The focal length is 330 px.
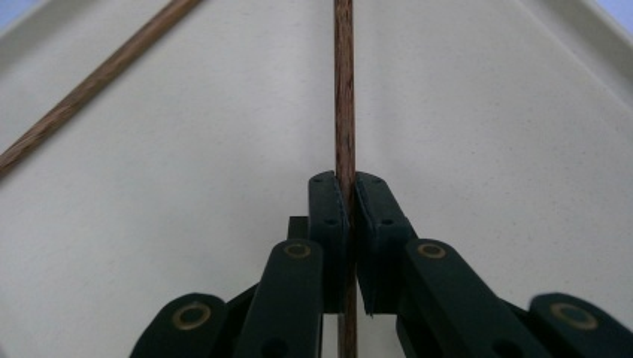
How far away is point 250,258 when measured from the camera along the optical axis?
0.416ft

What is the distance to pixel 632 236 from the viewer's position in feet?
0.393

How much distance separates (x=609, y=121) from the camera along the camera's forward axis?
0.408ft

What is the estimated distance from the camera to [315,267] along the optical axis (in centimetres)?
6.3

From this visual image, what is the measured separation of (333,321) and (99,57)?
14.3 centimetres

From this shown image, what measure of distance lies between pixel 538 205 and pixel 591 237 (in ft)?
0.073

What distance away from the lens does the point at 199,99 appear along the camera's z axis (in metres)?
0.134

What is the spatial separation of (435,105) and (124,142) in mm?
128

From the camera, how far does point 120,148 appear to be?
0.134m

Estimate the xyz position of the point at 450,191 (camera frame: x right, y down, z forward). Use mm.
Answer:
(52, 5, 125)

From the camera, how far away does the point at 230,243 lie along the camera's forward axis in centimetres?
12.8

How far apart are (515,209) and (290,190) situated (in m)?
0.087

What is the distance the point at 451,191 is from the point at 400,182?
0.78 inches

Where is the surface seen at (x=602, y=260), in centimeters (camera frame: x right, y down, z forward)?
(10.6, 3.0, 11.9)

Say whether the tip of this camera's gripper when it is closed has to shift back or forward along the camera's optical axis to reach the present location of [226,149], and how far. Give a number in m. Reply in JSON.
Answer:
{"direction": "forward", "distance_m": 0.019}

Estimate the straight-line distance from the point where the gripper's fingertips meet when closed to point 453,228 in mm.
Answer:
47

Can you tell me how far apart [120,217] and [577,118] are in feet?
0.608

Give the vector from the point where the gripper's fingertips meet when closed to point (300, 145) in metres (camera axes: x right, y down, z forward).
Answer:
(-0.015, -0.020, 0.018)

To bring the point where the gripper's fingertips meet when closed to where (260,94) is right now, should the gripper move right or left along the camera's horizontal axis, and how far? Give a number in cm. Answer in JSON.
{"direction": "left", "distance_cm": 3.2}

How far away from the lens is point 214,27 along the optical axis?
13.7 cm

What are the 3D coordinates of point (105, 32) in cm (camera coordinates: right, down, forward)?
(-9.1, -6.3, 13.9)

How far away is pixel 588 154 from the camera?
124 millimetres
